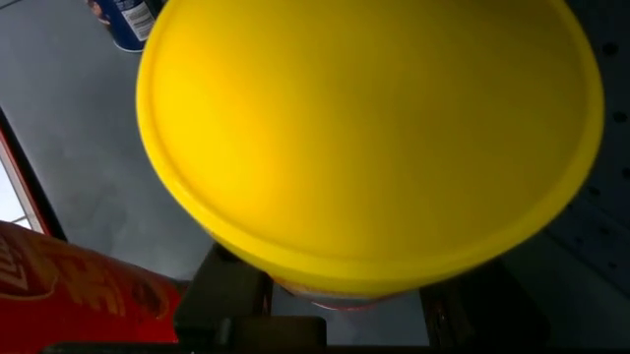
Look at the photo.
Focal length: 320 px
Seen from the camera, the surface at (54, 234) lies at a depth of 26.1 centimetres.
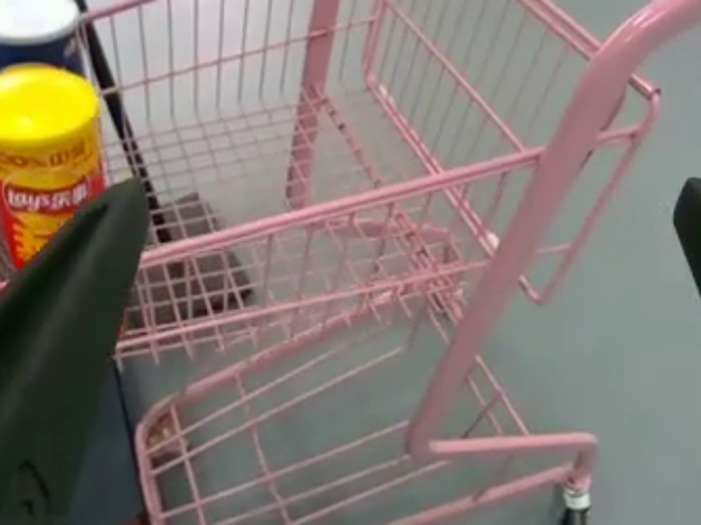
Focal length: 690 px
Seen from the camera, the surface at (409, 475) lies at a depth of 105.5 centimetres.
